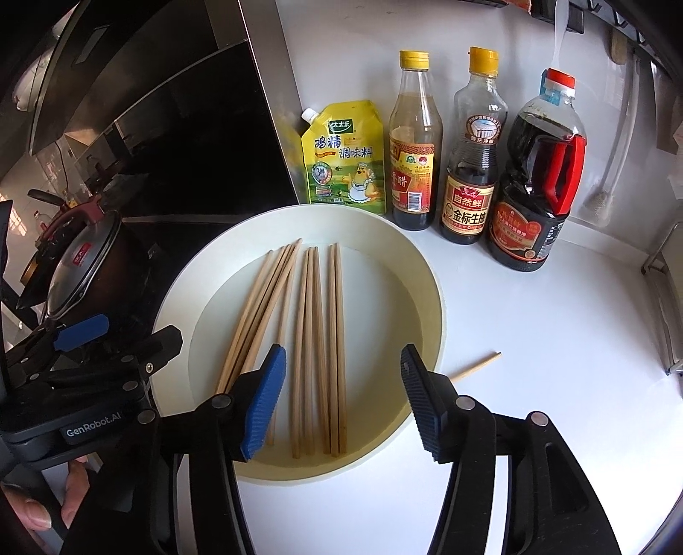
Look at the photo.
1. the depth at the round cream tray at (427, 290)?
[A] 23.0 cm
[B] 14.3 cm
A
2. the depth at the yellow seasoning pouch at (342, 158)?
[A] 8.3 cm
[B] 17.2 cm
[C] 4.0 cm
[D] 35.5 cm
D
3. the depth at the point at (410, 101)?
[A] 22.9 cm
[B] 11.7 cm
A
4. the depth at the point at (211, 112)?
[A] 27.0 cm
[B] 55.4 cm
A
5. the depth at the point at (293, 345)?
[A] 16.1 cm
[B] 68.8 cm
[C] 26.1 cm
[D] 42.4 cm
C
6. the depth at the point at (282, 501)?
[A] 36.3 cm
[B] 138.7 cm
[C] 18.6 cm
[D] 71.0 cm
C
